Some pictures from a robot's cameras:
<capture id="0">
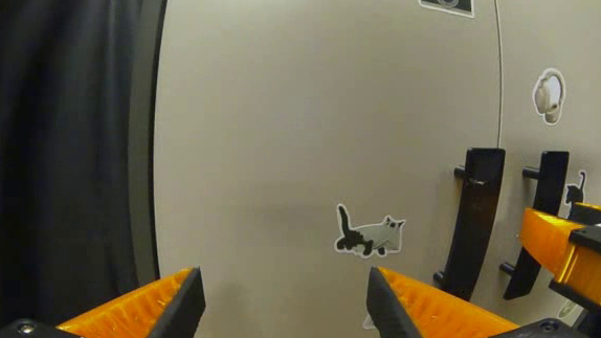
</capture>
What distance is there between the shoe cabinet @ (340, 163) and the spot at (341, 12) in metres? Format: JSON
{"result_m": 0.113}
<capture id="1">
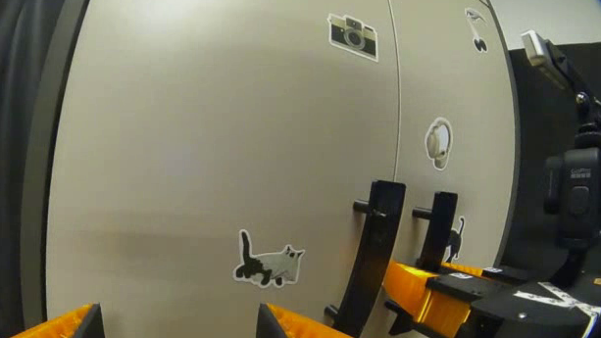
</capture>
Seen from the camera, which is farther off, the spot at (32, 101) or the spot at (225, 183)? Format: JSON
{"result": "spot at (32, 101)"}
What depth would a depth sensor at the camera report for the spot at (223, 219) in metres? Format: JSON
{"result_m": 0.189}
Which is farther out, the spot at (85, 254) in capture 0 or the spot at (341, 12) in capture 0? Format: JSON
{"result": "spot at (85, 254) in capture 0"}
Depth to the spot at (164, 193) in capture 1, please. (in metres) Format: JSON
{"result_m": 0.170}
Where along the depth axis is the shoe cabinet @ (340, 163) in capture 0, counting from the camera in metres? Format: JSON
{"result_m": 0.214}
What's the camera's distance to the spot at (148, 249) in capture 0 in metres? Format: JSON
{"result_m": 0.209}
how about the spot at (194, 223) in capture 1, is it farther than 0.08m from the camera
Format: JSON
{"result": true}
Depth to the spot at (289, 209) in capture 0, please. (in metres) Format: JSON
{"result_m": 0.217}
